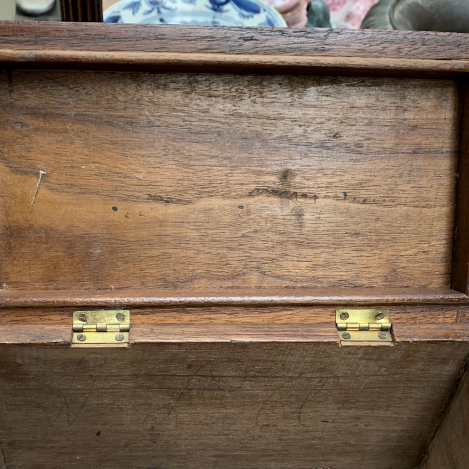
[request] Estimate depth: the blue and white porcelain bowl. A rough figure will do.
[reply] roughly 4ft
